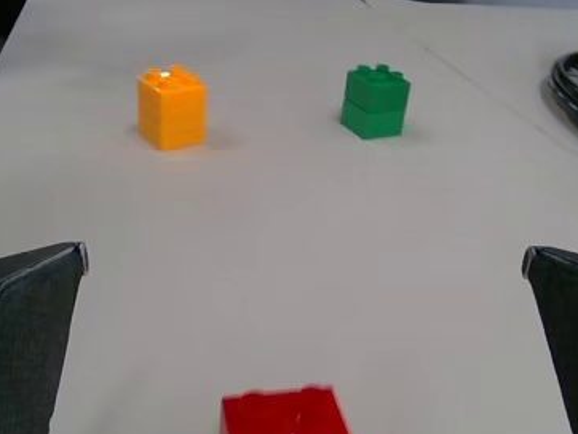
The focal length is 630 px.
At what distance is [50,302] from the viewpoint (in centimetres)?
8.7

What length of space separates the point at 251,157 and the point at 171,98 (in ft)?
0.184

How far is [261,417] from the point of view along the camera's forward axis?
0.154 m

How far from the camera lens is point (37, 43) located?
48.3 centimetres

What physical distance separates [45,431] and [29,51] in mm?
441

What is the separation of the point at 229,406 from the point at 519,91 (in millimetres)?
439

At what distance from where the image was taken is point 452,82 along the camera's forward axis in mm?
520

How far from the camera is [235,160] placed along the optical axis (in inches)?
14.12

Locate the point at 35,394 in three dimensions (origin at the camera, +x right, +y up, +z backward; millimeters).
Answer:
(-33, -23, -79)

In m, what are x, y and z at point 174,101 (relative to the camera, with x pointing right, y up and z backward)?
(-0.063, 0.064, -0.347)

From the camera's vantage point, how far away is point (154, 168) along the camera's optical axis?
0.342 m

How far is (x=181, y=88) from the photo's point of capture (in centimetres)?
34.9

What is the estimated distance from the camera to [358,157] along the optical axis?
14.89 inches

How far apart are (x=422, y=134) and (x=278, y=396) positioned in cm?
29.1

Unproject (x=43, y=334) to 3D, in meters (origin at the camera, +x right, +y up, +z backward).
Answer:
(-0.033, -0.016, -0.083)

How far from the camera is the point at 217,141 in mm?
378
